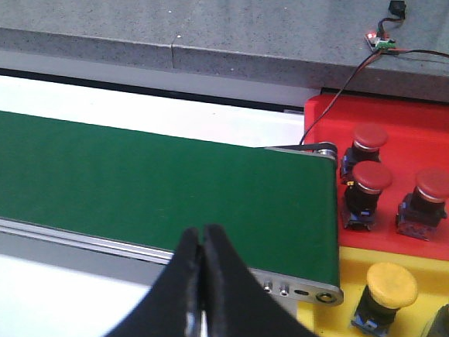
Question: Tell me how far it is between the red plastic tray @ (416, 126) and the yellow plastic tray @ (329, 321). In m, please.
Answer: 0.326

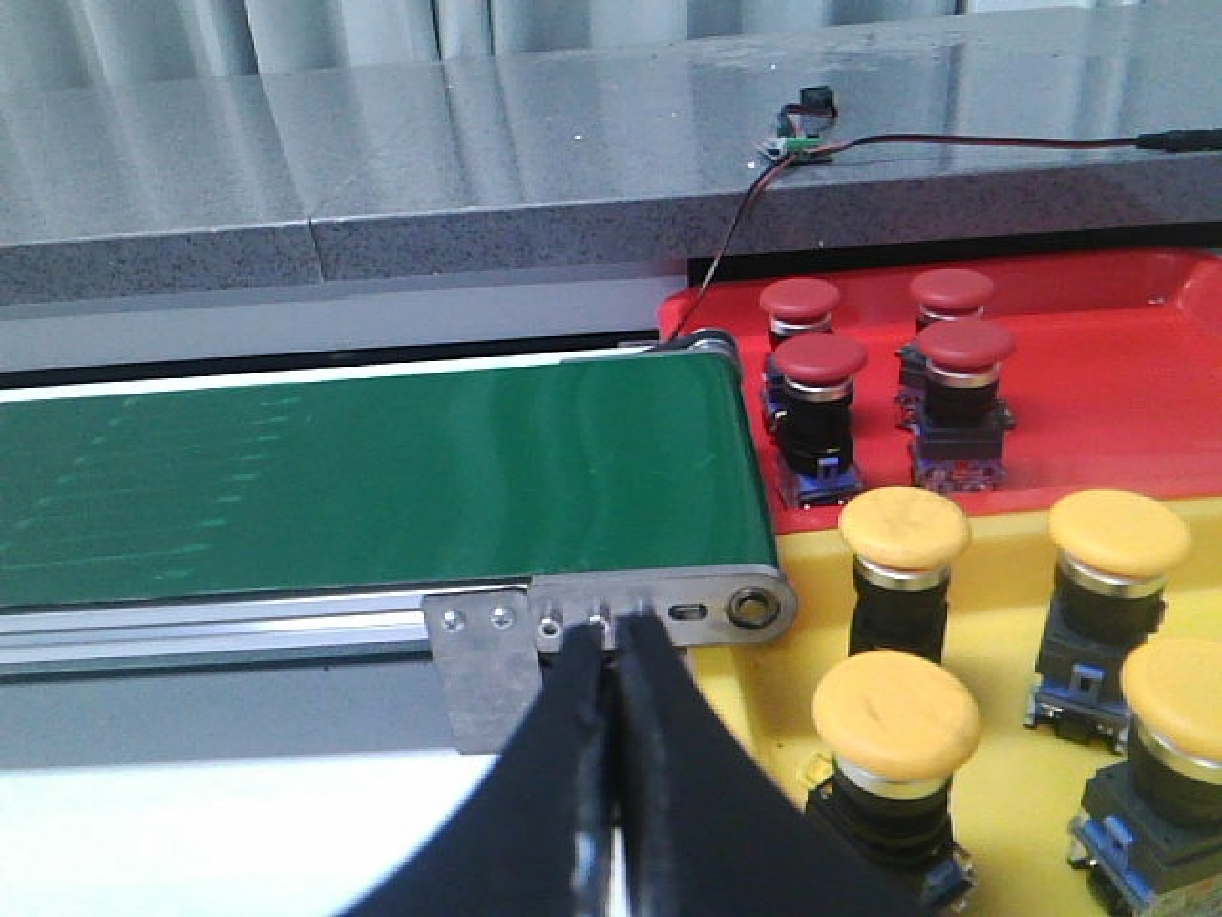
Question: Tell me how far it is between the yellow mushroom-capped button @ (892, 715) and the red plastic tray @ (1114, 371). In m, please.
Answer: 0.364

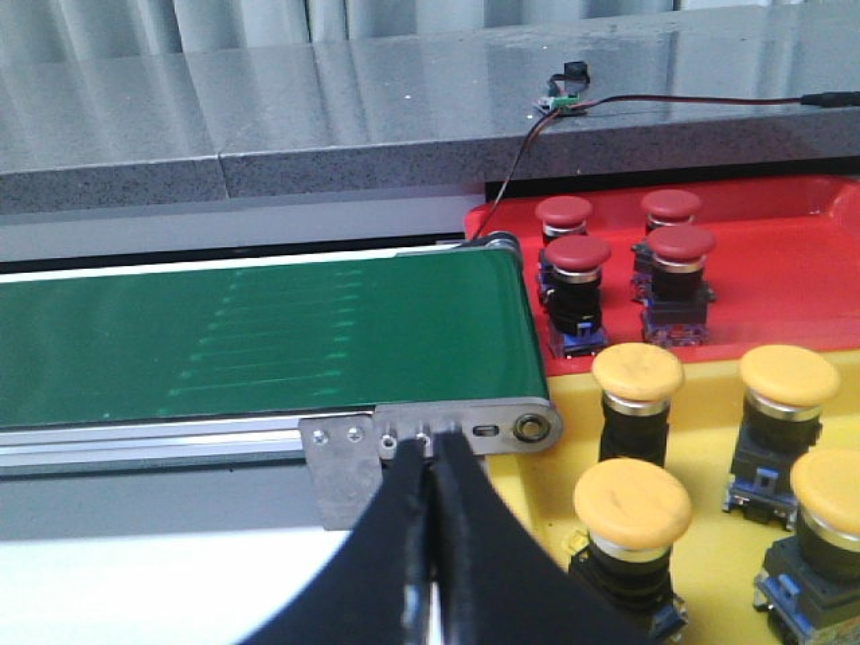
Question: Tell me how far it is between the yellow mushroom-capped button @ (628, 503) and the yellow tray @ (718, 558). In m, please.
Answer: 0.098

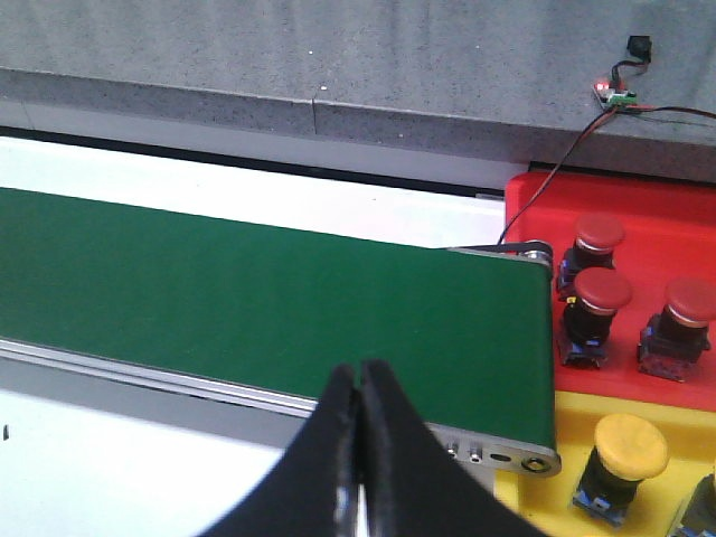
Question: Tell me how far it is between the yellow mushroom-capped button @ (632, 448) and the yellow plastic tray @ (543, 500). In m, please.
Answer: 0.082

